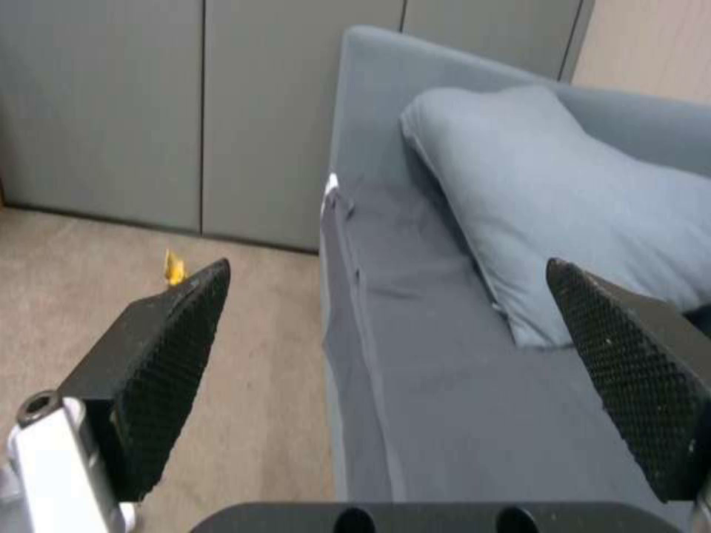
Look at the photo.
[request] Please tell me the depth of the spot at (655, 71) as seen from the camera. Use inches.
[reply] Close to 37.3 in.
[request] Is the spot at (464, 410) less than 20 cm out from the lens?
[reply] no
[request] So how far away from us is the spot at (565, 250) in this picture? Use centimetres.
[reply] The camera is 45.7 cm from the spot at (565, 250).
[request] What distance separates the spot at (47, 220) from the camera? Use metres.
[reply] 1.115 m or so.
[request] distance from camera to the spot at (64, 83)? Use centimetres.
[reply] Its depth is about 106.0 cm.
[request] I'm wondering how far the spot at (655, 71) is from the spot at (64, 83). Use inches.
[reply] roughly 65.3 in
